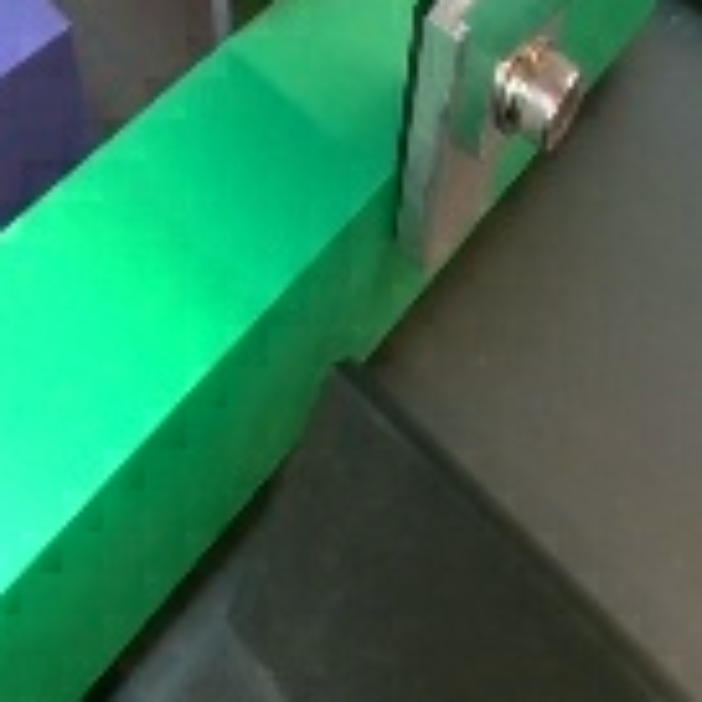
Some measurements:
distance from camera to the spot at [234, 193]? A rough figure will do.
~14 centimetres
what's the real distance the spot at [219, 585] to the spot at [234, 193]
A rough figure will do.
~5 centimetres
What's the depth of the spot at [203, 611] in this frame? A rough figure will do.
~15 centimetres
